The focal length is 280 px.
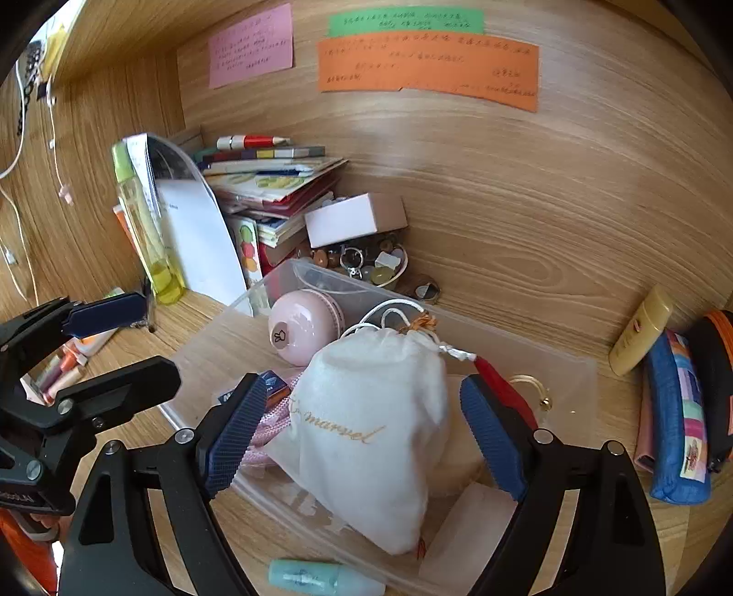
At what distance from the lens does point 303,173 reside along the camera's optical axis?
0.22m

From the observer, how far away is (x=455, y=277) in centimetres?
29.8

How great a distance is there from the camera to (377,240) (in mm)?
270

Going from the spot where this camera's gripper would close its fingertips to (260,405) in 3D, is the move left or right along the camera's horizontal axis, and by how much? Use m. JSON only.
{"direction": "left", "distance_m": 0.040}

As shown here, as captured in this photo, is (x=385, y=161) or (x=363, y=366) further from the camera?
(x=385, y=161)

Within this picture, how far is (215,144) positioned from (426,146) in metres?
0.31

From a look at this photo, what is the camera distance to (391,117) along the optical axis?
0.22 metres

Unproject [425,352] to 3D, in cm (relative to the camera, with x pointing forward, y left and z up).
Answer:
(12.8, -2.9, -2.2)

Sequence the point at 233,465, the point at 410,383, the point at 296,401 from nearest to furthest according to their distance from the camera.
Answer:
the point at 233,465 < the point at 410,383 < the point at 296,401

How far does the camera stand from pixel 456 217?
0.26m

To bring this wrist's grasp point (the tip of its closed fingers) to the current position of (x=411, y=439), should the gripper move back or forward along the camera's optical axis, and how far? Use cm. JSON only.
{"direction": "back", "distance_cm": 3.3}

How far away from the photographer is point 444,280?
1.006 feet

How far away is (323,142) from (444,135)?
0.428ft

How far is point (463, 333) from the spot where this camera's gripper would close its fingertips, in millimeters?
88

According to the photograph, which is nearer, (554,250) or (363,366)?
(363,366)

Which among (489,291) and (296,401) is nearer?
(296,401)

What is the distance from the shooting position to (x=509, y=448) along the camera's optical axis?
0.220ft

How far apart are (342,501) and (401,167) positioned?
271mm

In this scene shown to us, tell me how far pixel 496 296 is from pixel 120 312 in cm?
33.3

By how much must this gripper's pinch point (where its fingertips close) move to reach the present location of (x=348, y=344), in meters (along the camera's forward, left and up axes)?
(0.013, 0.008, 0.016)

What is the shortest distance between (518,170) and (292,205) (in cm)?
20.2

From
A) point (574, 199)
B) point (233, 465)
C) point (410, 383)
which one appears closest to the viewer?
point (233, 465)

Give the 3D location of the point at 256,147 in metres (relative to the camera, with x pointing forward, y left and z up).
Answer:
(0.260, 0.115, 0.172)

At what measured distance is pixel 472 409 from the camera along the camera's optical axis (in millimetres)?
99

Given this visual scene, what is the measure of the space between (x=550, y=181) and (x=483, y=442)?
22.6 centimetres

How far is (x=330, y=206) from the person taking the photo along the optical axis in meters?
0.24

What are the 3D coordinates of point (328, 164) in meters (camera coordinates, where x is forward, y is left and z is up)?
(0.246, 0.032, 0.134)
